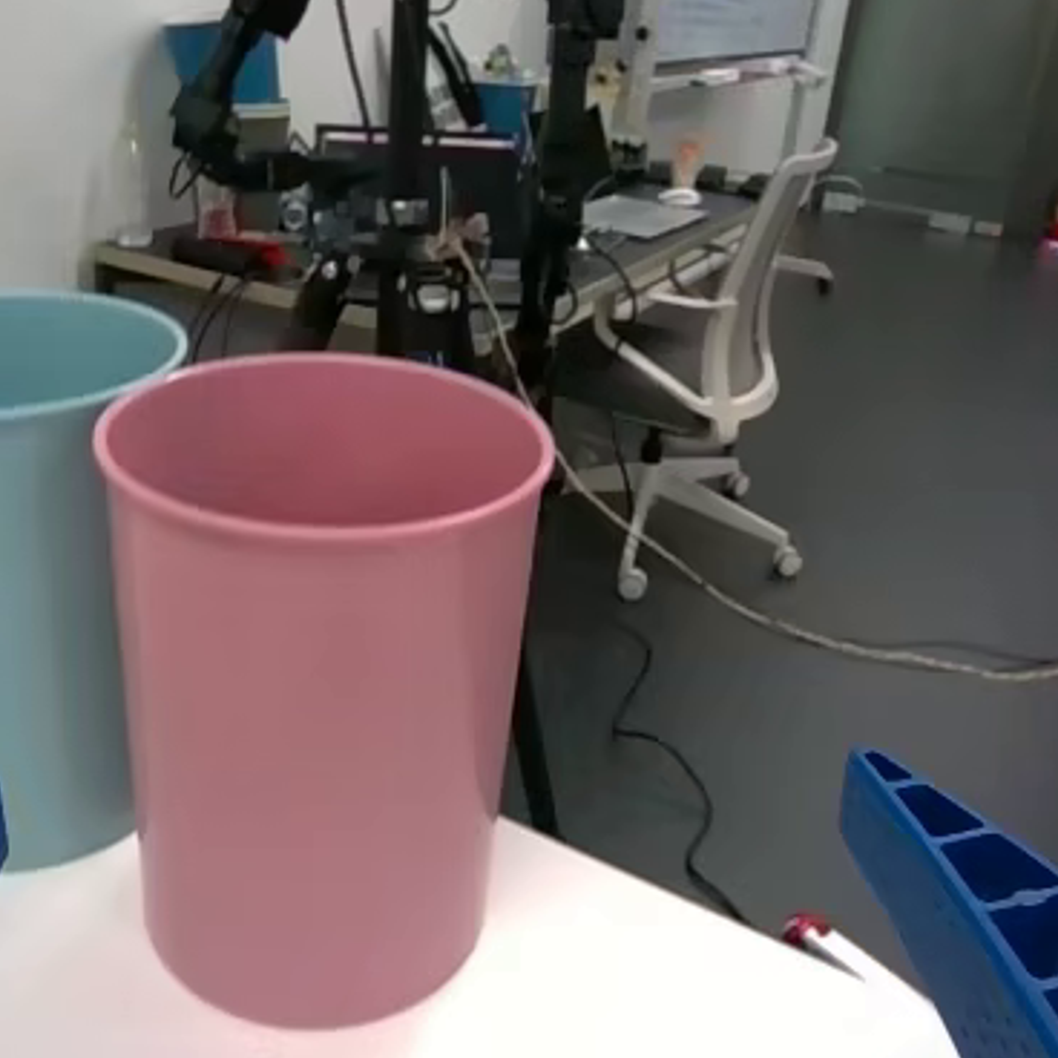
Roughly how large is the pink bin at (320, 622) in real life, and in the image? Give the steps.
Real size ≈ 26.7 cm
Opposite edges: (323, 357), (323, 1024)
Size in the image = 1024 − 357 = 667 px
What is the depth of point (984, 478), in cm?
307.5
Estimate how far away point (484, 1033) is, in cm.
43.9
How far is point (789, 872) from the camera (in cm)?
167.9
